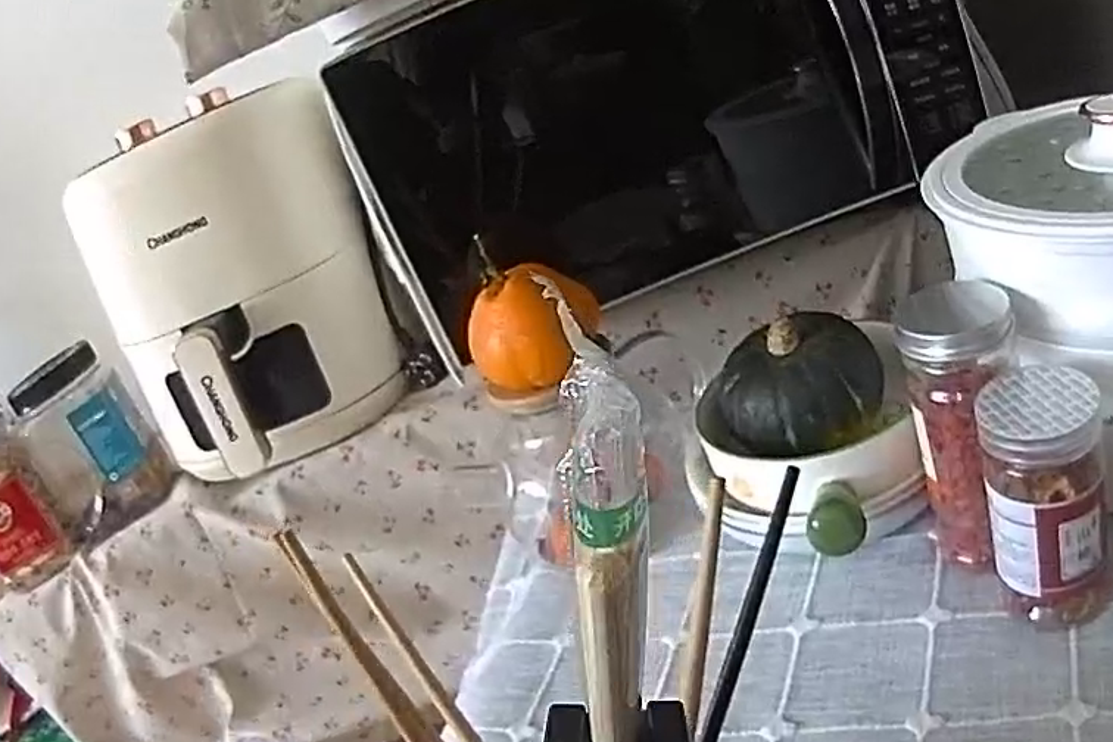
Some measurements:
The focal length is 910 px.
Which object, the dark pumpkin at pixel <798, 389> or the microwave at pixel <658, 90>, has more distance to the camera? The microwave
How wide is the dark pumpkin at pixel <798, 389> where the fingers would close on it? Approx. 10.3 centimeters
